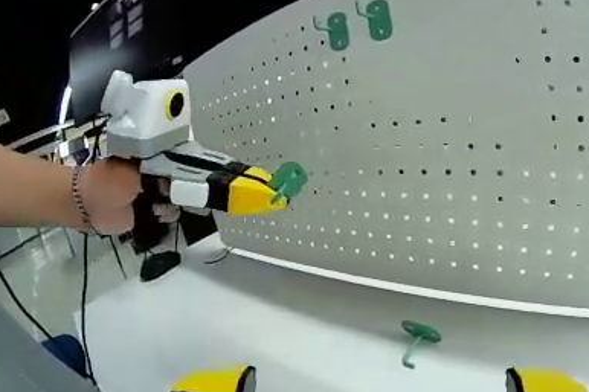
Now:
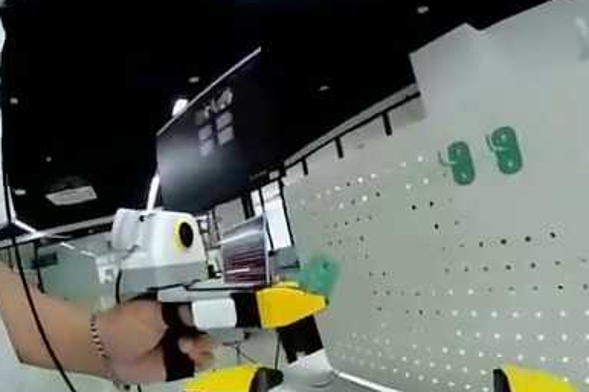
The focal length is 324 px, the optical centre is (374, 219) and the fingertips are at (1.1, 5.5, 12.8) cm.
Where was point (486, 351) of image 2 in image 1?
[374, 231]
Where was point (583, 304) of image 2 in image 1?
[470, 189]
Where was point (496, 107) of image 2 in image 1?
out of view
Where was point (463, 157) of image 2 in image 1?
[339, 26]
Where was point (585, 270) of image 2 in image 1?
[472, 157]
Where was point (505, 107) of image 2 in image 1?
out of view
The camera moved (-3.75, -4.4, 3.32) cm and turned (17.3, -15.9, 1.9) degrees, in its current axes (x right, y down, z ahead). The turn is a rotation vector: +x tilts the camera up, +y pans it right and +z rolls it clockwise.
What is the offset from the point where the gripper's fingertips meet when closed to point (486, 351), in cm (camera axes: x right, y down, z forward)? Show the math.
Match in image 1: (374, 231)
Lens distortion: too large to triangulate
Depth ≈ 33.0 cm
Right of the camera ≈ 12.6 cm
Down from the camera ≈ 15.0 cm
Offset = (right, down, depth) - fingertips = (12.6, 15.0, 33.0) - (1.1, 5.5, 12.8) = (11.5, 9.5, 20.2) cm
Is that point where the fingertips would close? no
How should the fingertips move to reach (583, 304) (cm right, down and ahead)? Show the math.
Match in image 1: (470, 189)
Lens distortion: too large to triangulate
Depth ≈ 24.5 cm
Right of the camera ≈ 19.2 cm
Down from the camera ≈ 7.8 cm
Offset = (right, down, depth) - fingertips = (19.2, 7.8, 24.5) - (1.1, 5.5, 12.8) = (18.1, 2.3, 11.7) cm
Is that point where the fingertips would close? no
